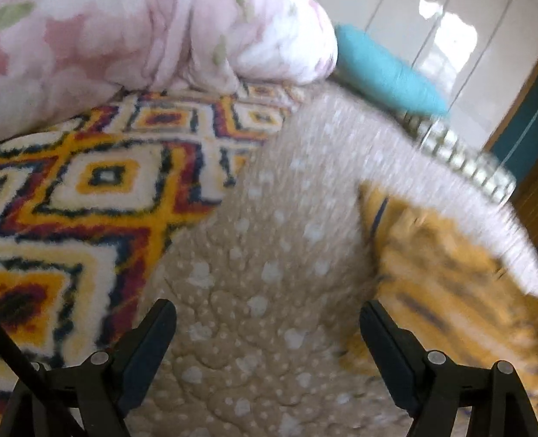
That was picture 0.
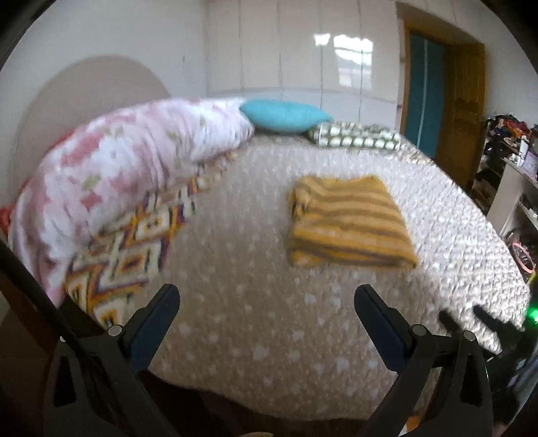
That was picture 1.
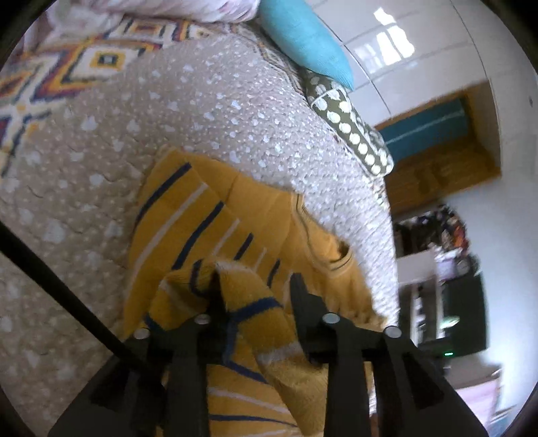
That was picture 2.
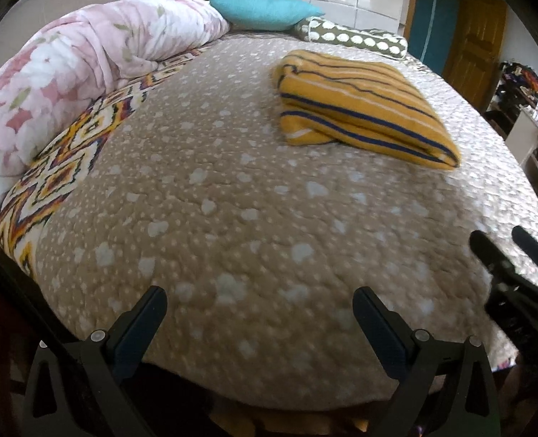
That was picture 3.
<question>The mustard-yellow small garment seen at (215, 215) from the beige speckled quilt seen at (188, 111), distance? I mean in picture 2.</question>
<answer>138 mm.</answer>
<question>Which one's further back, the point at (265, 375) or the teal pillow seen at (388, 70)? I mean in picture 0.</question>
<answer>The teal pillow seen at (388, 70).</answer>
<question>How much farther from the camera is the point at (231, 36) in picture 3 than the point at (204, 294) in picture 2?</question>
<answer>576 mm.</answer>
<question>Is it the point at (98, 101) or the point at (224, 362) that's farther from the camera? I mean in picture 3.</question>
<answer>The point at (98, 101).</answer>
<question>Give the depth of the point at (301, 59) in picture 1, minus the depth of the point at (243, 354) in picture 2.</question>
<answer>1499 mm.</answer>
